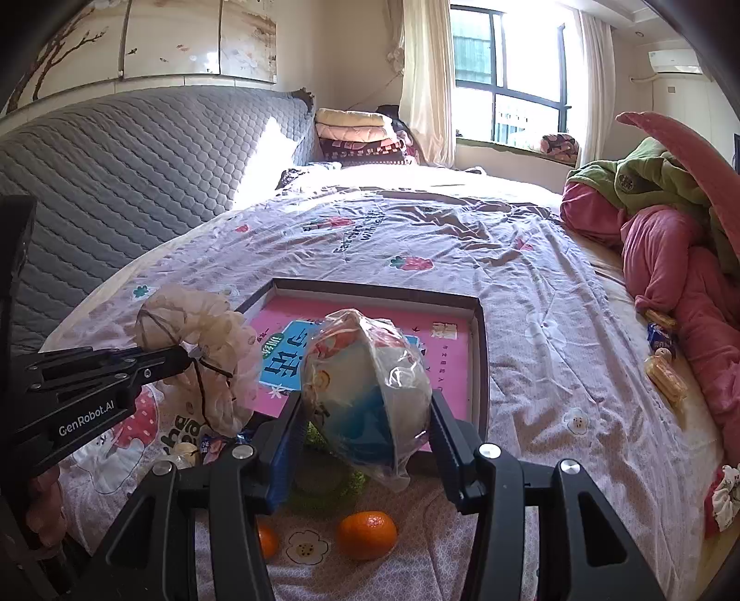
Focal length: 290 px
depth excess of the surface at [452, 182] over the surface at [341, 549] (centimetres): 96.2
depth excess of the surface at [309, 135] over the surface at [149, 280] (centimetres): 99.5
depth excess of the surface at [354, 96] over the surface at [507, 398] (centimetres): 179.3
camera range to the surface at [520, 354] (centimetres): 29.5
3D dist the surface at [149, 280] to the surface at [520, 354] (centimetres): 68.1
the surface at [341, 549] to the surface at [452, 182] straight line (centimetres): 129.2
